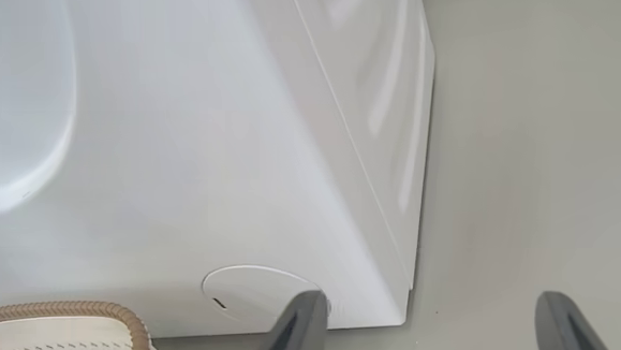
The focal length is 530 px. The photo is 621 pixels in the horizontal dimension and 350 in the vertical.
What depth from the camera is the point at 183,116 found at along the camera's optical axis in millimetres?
305

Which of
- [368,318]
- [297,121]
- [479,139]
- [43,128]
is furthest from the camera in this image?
[479,139]

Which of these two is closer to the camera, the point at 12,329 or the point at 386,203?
the point at 386,203

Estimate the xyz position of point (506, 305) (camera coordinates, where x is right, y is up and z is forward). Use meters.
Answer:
(0.167, -0.112, 0.428)

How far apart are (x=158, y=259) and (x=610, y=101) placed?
1.600 feet

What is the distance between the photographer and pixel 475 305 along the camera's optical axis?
44.0cm

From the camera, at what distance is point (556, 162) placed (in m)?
0.520

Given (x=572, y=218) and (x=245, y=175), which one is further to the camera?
(x=572, y=218)

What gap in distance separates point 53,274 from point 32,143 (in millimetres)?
143

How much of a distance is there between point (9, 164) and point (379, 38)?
0.286m

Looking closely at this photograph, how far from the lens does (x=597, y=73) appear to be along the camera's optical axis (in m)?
0.593

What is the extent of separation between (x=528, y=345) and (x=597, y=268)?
0.094m

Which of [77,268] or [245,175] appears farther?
[77,268]

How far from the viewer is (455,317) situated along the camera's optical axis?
439 mm

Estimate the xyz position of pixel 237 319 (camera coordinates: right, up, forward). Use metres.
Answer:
(-0.063, -0.128, 0.478)

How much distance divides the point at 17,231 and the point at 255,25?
0.913ft

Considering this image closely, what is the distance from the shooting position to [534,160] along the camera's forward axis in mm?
534

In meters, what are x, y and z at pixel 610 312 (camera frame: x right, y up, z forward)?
(0.240, -0.110, 0.383)

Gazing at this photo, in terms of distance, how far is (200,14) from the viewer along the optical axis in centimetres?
25.5

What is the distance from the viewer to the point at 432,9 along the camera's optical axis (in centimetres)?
84.0

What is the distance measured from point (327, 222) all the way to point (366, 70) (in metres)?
0.128

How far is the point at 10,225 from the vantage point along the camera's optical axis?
1.393 ft

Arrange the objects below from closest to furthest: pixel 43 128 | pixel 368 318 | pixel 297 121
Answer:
pixel 297 121 → pixel 43 128 → pixel 368 318
